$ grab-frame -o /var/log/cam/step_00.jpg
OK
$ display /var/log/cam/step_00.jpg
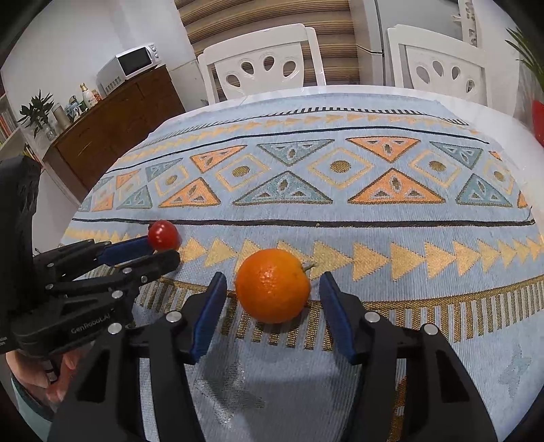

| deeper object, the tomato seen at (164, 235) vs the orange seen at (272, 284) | The tomato |
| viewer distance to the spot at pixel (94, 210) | 27.0 cm |
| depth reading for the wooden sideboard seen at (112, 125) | 91.8 cm |
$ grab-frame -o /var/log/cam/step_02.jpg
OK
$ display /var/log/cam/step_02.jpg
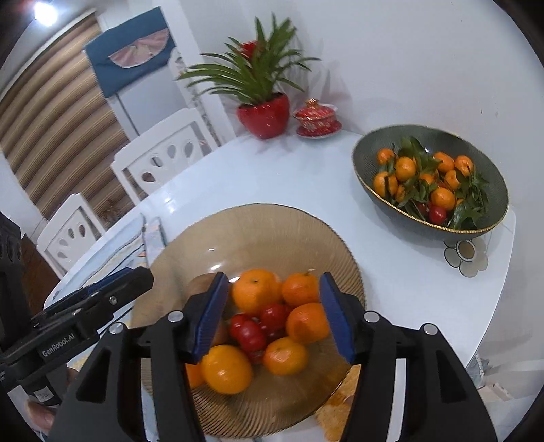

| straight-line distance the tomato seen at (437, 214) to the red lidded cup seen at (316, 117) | 33.6 cm |
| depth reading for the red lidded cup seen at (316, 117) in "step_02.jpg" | 43.3 cm |
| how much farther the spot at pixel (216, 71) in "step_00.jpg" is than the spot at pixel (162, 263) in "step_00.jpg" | 38.6 cm |
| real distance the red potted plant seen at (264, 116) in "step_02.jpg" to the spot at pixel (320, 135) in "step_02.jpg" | 15.9 cm |
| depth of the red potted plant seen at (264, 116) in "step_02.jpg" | 50.0 cm |
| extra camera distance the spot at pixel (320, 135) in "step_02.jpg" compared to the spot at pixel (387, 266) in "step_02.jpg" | 22.9 cm |
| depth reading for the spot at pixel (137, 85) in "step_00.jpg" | 101.2 cm |
